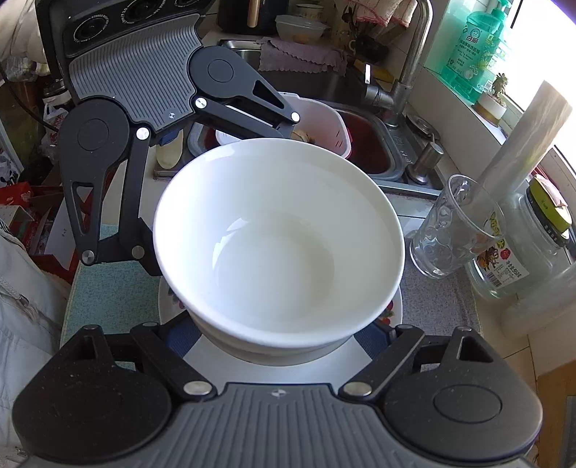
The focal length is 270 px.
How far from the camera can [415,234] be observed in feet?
0.959

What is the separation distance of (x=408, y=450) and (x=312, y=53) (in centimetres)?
90.6

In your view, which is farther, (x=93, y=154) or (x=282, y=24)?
(x=282, y=24)

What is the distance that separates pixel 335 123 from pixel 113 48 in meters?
0.402

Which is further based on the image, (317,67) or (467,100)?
(317,67)

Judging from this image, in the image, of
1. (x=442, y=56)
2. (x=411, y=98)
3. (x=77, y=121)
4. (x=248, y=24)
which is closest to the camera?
(x=77, y=121)

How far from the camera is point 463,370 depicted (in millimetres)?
54

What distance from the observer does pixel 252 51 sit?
673mm

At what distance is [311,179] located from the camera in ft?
0.463

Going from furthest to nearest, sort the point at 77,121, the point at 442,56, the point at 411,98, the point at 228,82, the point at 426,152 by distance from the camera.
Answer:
the point at 411,98 → the point at 442,56 → the point at 426,152 → the point at 228,82 → the point at 77,121

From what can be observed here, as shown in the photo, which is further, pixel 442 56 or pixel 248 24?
pixel 248 24

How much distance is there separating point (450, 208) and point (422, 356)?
18.2 cm

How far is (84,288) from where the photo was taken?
199 mm

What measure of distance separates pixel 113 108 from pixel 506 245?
358mm

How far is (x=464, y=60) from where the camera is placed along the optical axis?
39.4cm

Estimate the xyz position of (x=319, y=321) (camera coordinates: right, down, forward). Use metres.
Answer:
(0.015, 0.040, 0.118)

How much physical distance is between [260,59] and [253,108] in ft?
2.312

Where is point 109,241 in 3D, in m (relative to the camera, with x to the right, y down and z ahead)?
(-0.091, 0.003, 0.117)

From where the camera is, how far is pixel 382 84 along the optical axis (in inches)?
24.29

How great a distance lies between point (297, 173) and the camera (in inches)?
5.55

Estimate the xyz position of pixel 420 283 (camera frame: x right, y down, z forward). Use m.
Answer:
(0.145, 0.052, 0.266)

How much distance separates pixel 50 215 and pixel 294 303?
3.924ft

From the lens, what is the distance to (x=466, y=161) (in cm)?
41.2
